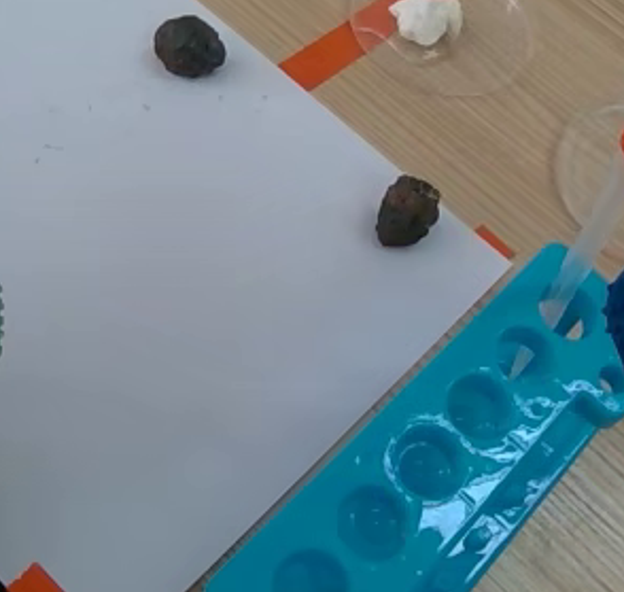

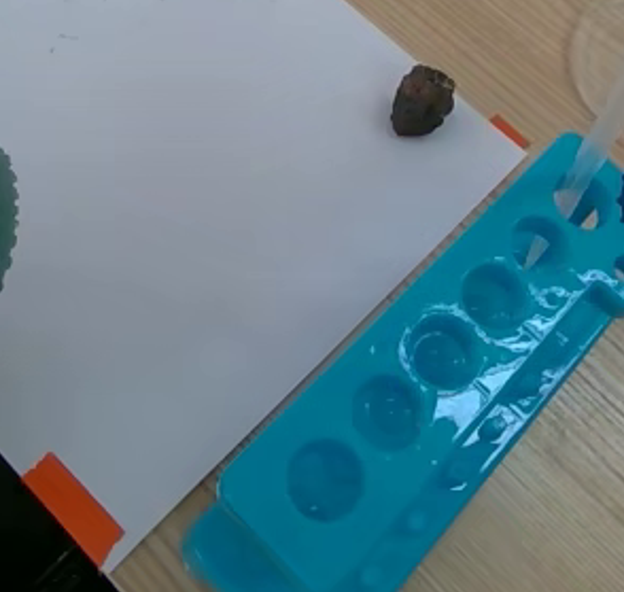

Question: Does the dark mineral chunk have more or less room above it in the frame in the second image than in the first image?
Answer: less

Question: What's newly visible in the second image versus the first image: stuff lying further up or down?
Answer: down

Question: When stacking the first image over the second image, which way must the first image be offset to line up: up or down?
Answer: up

